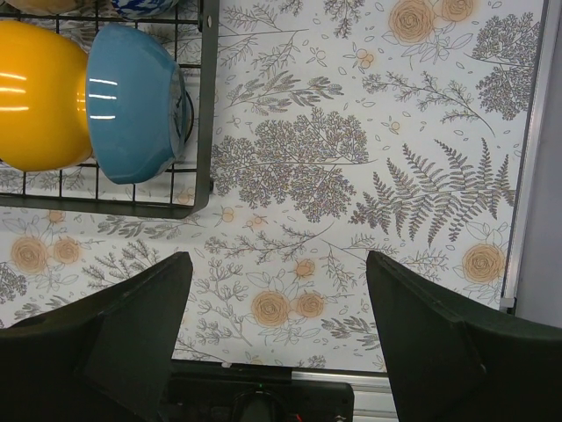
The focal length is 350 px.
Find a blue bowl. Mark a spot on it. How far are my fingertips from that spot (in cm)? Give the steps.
Where the fingertips would meet: at (278, 259), depth ≈ 14.9 cm
Blue bowl: at (139, 109), depth ≈ 22.5 cm
Ahead = object depth − fingertip depth = 22.5 − 14.9 = 7.6 cm
Right of the fingertips ≈ -9.2 cm
Down from the fingertips ≈ -8.8 cm
Distance = √(ahead² + right² + down²) = √(7.6² + (-9.2)² + (-8.8)²) = 14.8 cm
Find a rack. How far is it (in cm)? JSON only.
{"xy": [16, 192], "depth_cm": 34.8}
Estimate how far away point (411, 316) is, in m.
0.098
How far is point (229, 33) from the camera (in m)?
0.315
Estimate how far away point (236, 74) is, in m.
0.321
